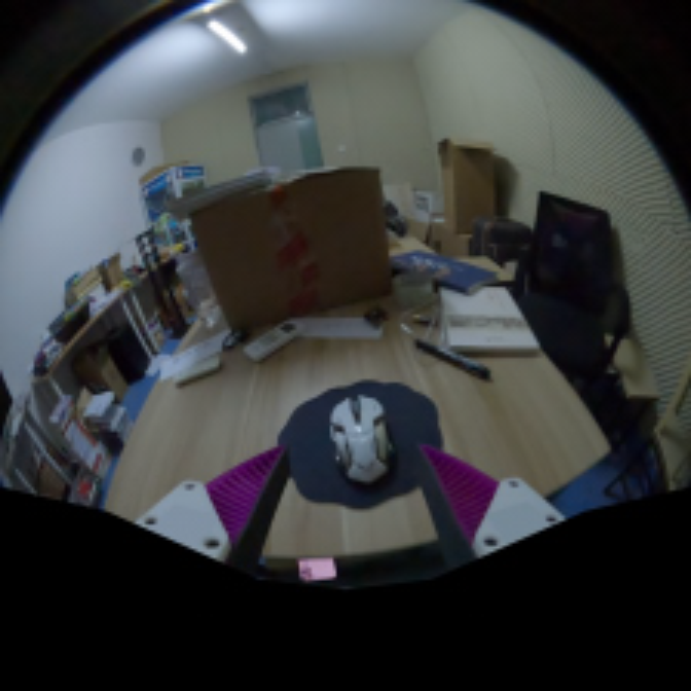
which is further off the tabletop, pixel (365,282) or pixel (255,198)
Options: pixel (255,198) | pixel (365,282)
pixel (255,198)
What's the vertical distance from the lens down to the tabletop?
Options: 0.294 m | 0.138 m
0.294 m
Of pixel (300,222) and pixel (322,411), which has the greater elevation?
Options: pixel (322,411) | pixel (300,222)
pixel (300,222)
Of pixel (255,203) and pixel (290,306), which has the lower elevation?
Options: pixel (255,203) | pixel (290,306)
pixel (290,306)
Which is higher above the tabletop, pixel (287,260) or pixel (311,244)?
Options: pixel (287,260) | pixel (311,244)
pixel (311,244)
